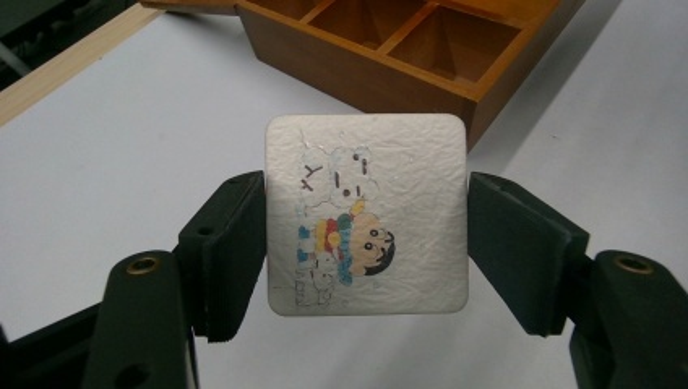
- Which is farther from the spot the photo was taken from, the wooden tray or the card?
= wooden tray
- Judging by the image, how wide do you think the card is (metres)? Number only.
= 0.051
